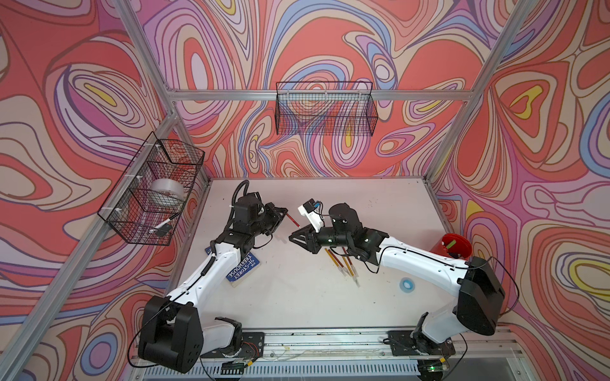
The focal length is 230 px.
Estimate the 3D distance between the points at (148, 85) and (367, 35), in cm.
78.4
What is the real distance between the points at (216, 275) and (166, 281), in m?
0.58
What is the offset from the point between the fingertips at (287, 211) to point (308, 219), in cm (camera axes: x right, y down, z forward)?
7.4, 1.5, -16.0
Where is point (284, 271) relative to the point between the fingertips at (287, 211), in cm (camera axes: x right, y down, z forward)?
-1.8, 24.1, 8.5
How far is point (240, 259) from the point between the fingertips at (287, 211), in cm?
27.9
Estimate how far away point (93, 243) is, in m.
0.58
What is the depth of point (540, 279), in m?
0.67
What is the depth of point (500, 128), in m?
0.80
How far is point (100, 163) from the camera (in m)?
0.63
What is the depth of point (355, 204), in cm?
112.2
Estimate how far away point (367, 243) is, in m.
0.58
